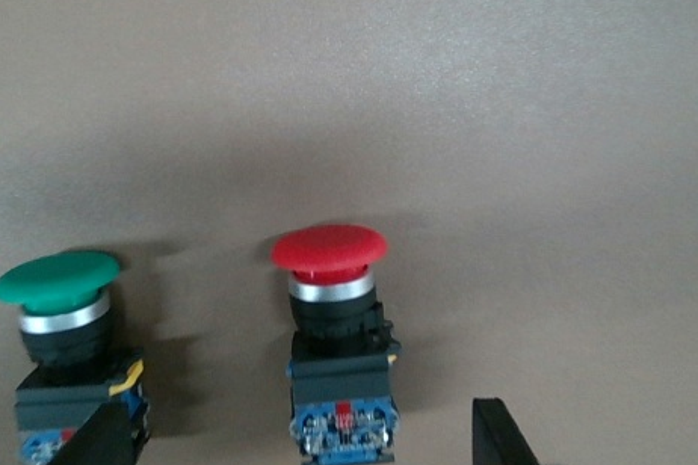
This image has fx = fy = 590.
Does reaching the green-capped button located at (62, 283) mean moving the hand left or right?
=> left
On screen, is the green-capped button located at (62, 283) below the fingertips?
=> no
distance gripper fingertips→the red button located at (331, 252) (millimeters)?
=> around 52 millimeters
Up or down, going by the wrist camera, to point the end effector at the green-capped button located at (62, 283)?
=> up
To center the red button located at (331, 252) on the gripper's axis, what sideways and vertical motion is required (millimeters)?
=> right by 8 millimeters; up by 38 millimeters
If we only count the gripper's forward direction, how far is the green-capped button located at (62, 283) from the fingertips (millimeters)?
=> around 33 millimeters
